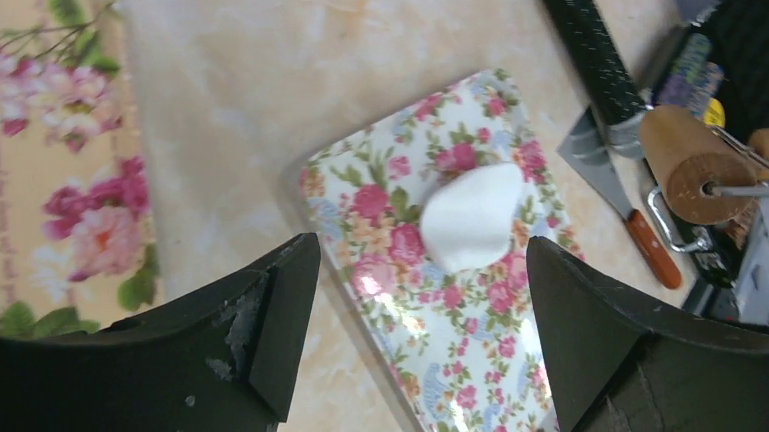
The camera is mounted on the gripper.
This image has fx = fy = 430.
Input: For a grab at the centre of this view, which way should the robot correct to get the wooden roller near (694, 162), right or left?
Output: right
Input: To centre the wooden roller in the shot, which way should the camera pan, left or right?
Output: right
